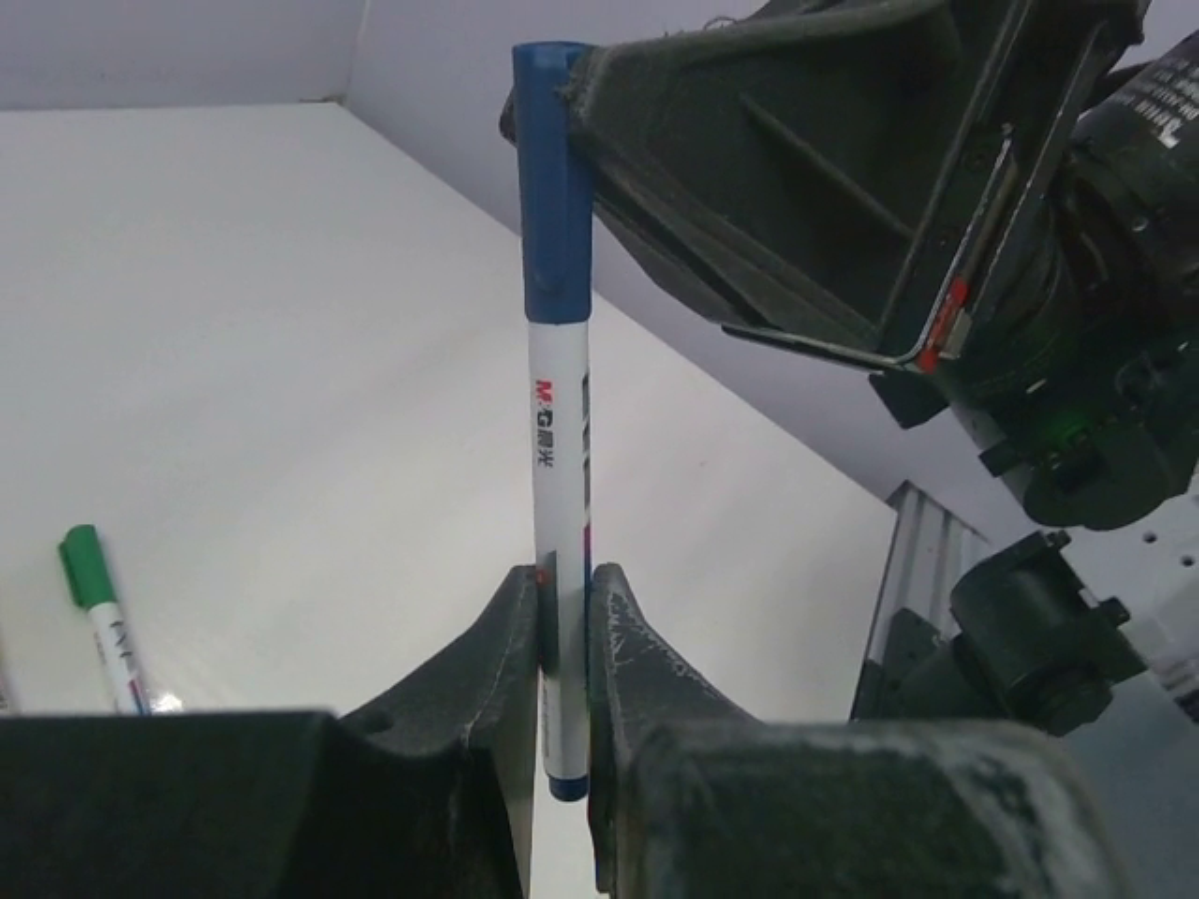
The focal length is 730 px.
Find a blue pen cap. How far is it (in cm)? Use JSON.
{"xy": [555, 178], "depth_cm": 11.0}
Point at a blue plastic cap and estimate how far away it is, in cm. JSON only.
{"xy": [568, 791], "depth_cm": 14.2}
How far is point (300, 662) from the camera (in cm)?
32.4
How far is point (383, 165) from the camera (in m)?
0.718
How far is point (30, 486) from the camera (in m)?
0.326
